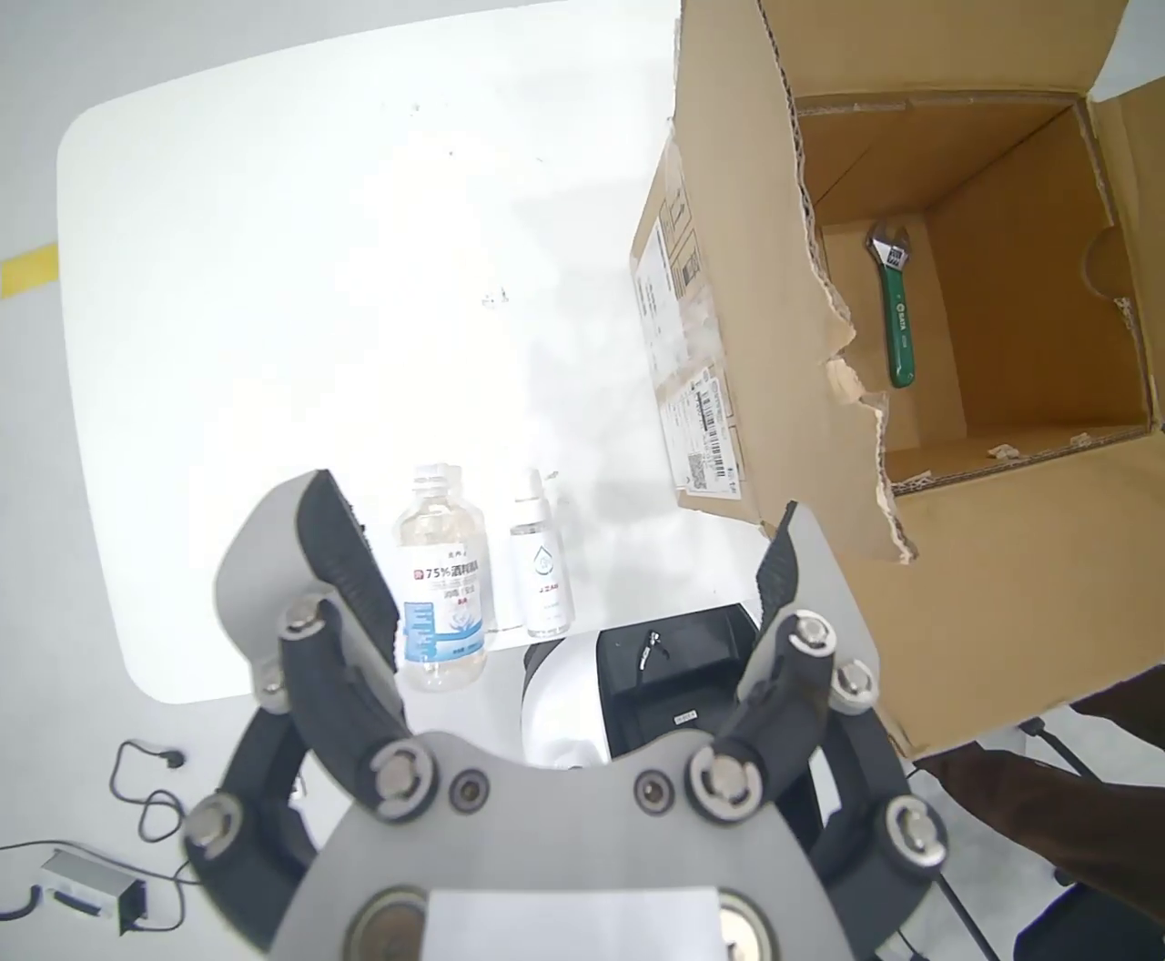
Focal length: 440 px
To help a person at the camera spot the wrench near column 892, row 251, should I tell them it's left or right of the white label near column 442, row 591?
Answer: right
If paper is unrolled rightward across the image from beyond both, which of the green handle near column 899, row 345 or the small spray bottle near column 540, row 565 vanishes under it first?
Answer: the small spray bottle
An arm moving in from the image's left side grabs the first object it reaches horizontally. Which is it, the wrench near column 892, row 251 or the white label near column 442, row 591?
Answer: the white label
